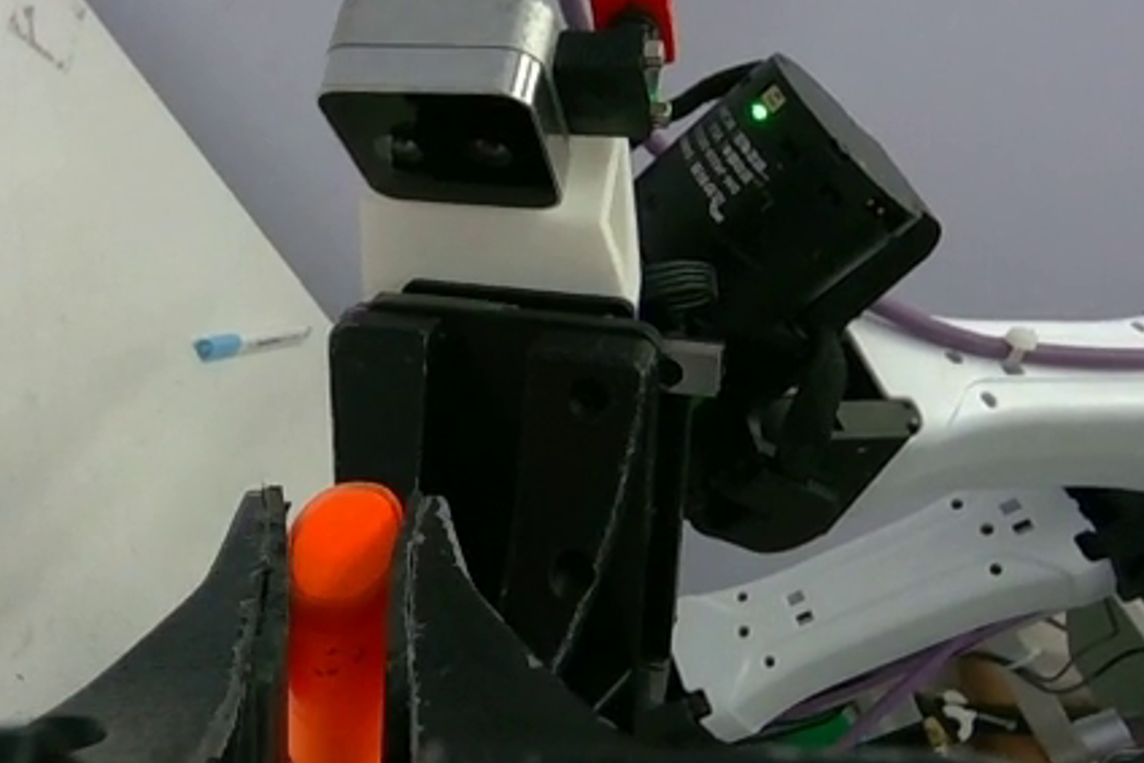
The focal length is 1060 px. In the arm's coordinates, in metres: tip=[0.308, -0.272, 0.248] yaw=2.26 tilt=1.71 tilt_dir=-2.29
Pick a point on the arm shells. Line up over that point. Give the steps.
Arm shells: at (899, 599)
Spot straight below the gripper: below the picture
Error right in the picture ≈ 0.354 m
Error up in the picture ≈ 0.210 m
Picture right, in the arm's axes = (cos(yaw), sin(yaw)) = (cos(2.26), sin(2.26)) = (-0.636, 0.772)
Picture up, in the arm's axes = (-sin(yaw), cos(yaw)) = (-0.772, -0.636)
Move = error right · picture right + error up · picture up = 0.354 · (-0.636, 0.772) + 0.210 · (-0.772, -0.636) = (-0.387, 0.140) m
Goal = tip + move = (0.308, -0.272) + (-0.387, 0.140) = (-0.079, -0.132) m
Length of the move = √((-0.387)² + 0.140²) = 0.412 m
Already lined up (within 0.02 m)? 0.412 ≥ 0.02, so no
